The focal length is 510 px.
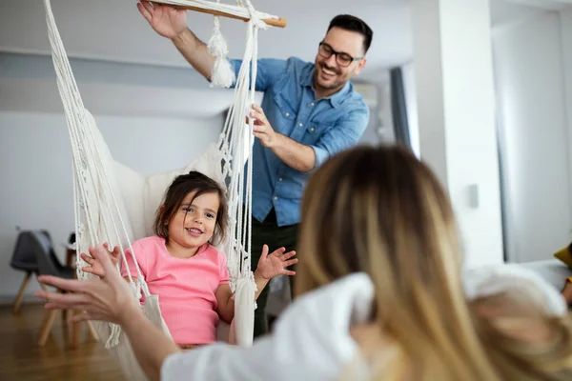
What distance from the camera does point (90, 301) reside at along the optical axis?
2.85 ft

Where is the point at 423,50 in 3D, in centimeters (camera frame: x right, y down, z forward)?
(70, -71, 261)

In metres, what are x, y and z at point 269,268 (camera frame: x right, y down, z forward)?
(-0.04, 0.21, 1.38)

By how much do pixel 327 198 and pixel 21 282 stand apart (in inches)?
207

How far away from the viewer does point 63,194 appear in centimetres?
522

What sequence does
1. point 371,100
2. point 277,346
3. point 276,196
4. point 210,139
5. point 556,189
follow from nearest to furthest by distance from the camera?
1. point 277,346
2. point 276,196
3. point 556,189
4. point 371,100
5. point 210,139

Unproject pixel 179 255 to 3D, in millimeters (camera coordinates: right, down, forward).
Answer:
(-311, 191, 1506)

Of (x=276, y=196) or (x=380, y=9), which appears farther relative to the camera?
(x=380, y=9)

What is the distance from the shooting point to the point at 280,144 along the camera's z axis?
1.52 metres

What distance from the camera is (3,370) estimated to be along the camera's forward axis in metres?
2.50

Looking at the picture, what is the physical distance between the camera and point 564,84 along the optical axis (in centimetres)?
305

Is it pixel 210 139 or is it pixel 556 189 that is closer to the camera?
pixel 556 189

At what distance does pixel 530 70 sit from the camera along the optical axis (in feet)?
10.4

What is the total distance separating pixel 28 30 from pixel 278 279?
2.30 metres

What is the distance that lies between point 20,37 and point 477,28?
2914 millimetres

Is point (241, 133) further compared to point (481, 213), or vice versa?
point (481, 213)

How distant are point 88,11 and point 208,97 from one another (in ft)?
5.33

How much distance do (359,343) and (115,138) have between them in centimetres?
522

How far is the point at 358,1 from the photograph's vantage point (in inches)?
119

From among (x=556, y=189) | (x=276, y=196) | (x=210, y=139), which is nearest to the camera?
(x=276, y=196)

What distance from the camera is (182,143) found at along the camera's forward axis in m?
5.68

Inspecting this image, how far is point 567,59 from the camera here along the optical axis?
3.03m

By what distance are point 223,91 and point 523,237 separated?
105 inches
